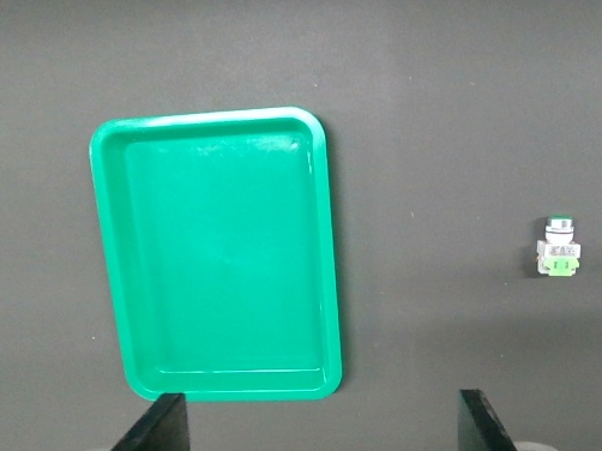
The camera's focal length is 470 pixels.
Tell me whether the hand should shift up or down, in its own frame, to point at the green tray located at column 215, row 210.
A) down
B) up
B)
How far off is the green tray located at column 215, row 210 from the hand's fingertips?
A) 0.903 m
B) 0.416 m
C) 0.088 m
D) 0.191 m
B)
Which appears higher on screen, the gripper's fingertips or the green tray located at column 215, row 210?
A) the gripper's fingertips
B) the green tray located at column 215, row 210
B)
